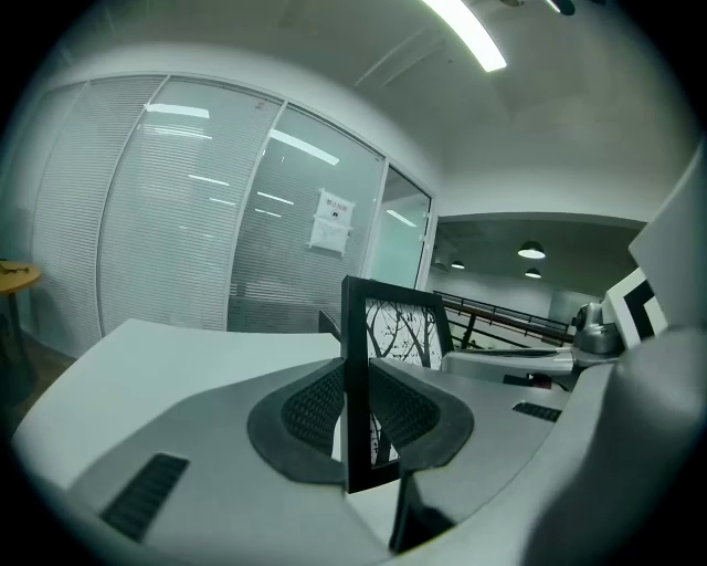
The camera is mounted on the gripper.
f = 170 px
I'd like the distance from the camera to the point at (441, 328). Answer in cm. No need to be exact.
Estimated at 15 centimeters.
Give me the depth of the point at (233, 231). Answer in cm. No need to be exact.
100 centimeters or so.
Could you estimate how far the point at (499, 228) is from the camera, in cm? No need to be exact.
Around 397 centimeters.
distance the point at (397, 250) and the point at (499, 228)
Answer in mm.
I get 4317 millimeters.
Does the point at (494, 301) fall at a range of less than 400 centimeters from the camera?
No
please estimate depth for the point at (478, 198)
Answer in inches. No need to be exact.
The camera is 72 inches from the point at (478, 198).
